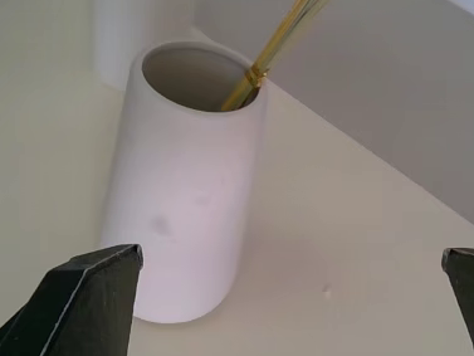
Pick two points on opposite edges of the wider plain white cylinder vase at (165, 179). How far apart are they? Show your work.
True size ~ 6.2 cm
Edge pixels: (112, 170), (249, 195)
Size in pixels = sqrt((249 - 112)**2 + (195 - 170)**2) = 139 px
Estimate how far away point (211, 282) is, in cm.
25.7
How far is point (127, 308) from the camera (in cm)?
9.3
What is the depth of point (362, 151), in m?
0.429
